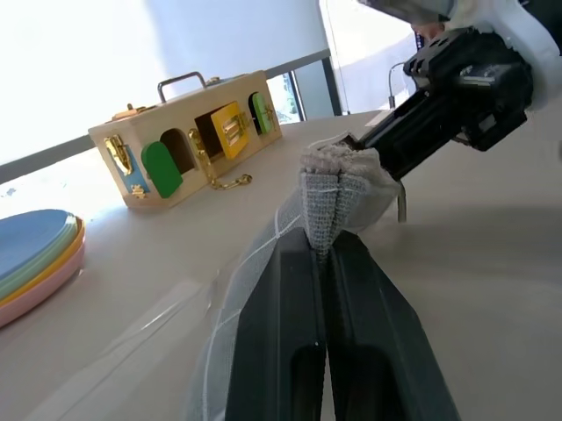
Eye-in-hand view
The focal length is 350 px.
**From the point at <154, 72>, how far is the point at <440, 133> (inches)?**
31.2 inches

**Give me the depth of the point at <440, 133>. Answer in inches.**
7.6 inches

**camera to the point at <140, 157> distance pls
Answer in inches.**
18.0 inches

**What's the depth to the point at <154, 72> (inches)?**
32.2 inches

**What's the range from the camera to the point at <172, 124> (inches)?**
18.9 inches

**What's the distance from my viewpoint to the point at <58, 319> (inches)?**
11.8 inches

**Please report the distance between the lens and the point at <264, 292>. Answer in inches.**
2.7 inches

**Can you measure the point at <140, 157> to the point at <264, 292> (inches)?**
17.3 inches

